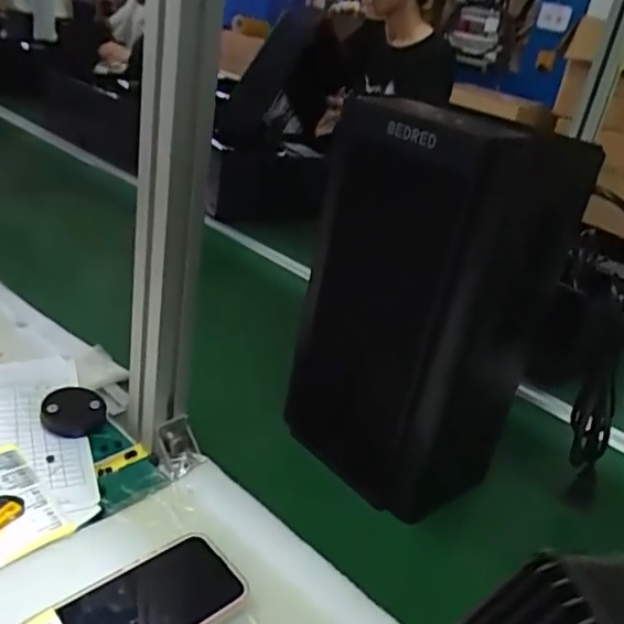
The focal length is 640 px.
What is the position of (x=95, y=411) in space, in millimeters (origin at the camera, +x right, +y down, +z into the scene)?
(-216, 99, 634)

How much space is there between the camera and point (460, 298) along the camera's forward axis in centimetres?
51.7

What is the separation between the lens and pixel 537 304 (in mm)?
568

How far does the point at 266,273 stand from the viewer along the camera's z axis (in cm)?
119.6

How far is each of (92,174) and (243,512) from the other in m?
1.183

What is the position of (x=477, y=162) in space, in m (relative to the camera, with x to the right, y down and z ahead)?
(0.117, -0.105, 0.449)

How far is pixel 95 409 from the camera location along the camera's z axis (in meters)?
0.636

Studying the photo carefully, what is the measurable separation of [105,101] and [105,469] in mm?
1191

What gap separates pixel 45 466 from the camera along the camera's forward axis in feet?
1.867

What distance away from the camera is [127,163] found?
69.34 inches

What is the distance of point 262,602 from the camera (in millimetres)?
486

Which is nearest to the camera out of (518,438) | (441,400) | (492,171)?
(492,171)

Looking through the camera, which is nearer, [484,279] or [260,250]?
[484,279]

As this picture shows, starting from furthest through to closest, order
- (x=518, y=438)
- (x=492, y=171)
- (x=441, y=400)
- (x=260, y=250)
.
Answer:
1. (x=260, y=250)
2. (x=518, y=438)
3. (x=441, y=400)
4. (x=492, y=171)

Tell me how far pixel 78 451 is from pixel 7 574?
146 mm

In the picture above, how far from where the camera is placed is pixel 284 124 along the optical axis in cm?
134.1

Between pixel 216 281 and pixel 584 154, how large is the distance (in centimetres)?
87.7

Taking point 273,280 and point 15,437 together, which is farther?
point 273,280

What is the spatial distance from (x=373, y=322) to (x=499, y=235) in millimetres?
145

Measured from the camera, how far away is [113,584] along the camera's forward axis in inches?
18.12

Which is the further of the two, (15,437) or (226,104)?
(226,104)

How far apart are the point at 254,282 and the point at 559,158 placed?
81.2cm

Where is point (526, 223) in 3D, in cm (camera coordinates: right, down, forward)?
(16.6, -6.9, 49.1)
